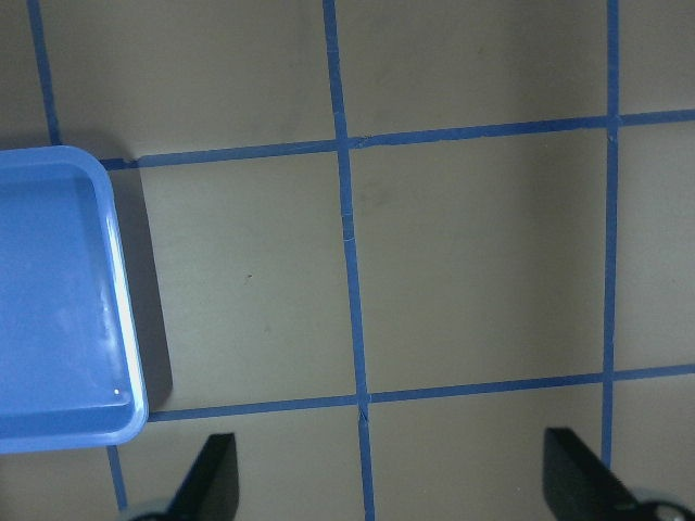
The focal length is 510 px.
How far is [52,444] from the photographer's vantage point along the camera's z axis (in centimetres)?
45.2

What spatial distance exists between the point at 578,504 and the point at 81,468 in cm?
50.8

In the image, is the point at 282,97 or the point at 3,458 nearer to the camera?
the point at 282,97

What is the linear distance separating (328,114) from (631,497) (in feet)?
1.24

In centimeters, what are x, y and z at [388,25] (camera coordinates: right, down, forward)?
(3.2, -19.6, 42.1)

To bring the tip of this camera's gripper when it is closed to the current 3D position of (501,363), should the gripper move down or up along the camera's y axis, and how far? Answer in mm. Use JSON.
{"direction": "down", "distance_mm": 40}

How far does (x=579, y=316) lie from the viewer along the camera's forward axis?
47.4 centimetres

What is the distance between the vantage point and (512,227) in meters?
0.46

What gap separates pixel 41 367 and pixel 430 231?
15.03 inches

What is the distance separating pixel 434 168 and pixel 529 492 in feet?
1.11

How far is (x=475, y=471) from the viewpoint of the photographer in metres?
0.50

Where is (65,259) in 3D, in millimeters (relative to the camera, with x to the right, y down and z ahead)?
(-254, -1, 452)

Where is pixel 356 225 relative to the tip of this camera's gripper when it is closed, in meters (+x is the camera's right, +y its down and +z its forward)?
(-0.006, -0.089, 0.293)

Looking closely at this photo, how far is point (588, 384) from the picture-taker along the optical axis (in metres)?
0.49

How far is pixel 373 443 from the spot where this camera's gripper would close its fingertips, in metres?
0.36

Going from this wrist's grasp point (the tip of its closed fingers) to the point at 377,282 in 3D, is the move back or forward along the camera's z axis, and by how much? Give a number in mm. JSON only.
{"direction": "forward", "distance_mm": 303}

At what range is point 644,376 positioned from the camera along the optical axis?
19.19 inches

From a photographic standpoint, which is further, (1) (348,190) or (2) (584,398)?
(2) (584,398)

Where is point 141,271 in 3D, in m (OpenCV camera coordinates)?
(-0.188, 0.010, 0.456)

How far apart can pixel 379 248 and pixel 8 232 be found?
0.33 meters

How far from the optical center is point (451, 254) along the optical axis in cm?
46.0

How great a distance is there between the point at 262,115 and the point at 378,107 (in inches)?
3.93

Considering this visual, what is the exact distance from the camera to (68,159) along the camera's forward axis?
1.332 ft

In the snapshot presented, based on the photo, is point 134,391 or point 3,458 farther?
point 3,458

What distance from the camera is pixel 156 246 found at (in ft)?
1.48
